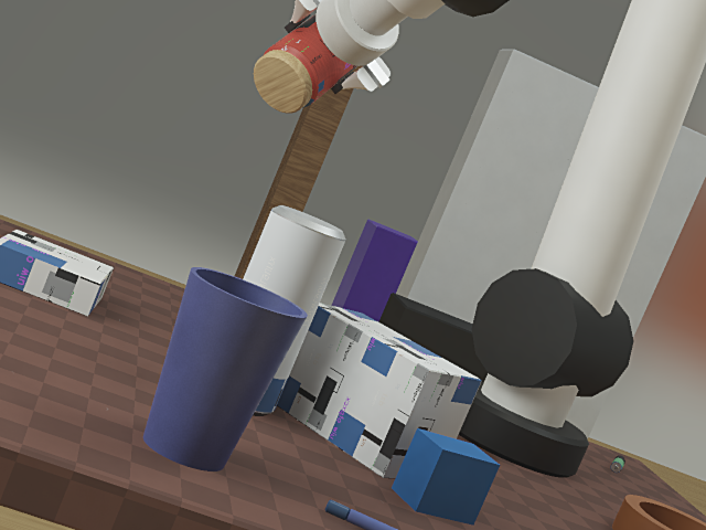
depth of the box at (373,389)

77.4 cm

Quick one: depth of the cup at (217,367)?

61.0 cm

If you measured straight from point (355,0) to the box at (373,389) with a ruler, what would you get?

50.5 cm

I want to know how far the jar at (298,70) is from the camera.

118.4 cm

Checking: how far is point (254,275) from my camera right now?

76.5 cm

How far is point (698,42) from where the picture was taken?

96.4 cm

